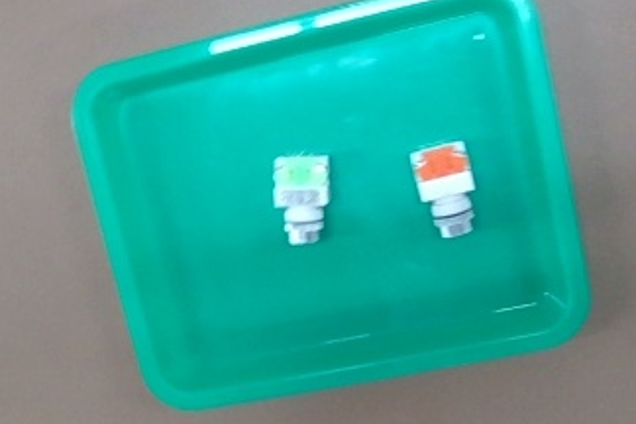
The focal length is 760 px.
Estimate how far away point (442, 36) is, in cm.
53.1
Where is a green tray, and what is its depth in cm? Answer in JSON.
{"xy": [240, 317], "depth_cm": 58.2}
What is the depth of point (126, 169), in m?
0.567
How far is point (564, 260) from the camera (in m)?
0.519
